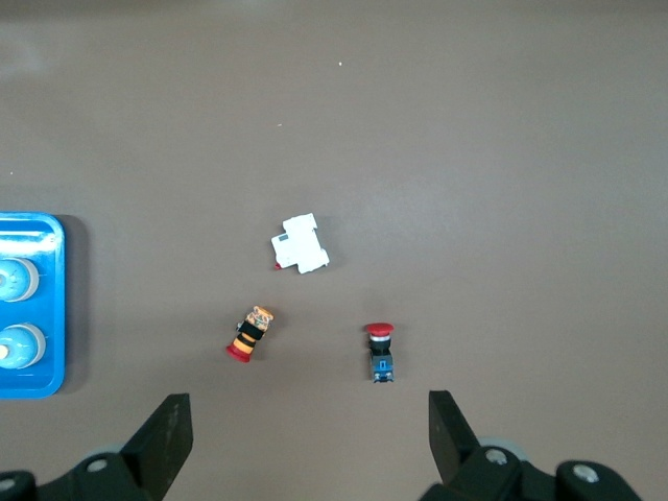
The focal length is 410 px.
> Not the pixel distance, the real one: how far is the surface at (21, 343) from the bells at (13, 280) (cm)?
I'd say 9.0 cm.
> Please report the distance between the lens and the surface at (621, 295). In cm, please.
Maybe 59.4 cm.
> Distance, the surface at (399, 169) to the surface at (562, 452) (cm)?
I get 48.5 cm.
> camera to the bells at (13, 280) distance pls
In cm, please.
Roughly 55.6 cm from the viewpoint.
